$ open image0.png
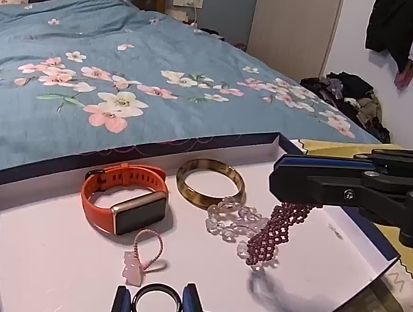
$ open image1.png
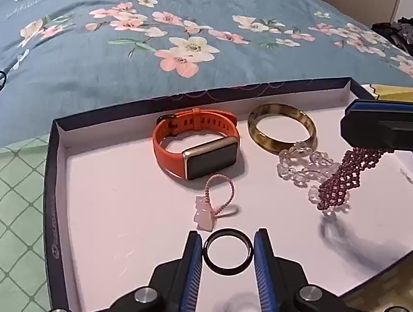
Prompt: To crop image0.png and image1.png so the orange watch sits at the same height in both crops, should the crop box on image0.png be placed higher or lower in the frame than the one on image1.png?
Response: Lower.

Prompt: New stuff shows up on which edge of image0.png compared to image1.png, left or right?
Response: Right.

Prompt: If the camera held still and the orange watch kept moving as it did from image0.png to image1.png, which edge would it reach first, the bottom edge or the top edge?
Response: The top edge.

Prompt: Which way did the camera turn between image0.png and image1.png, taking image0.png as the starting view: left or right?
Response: Left.

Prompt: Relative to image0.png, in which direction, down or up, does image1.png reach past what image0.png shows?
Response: Down.

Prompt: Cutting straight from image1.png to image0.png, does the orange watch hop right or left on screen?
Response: Left.

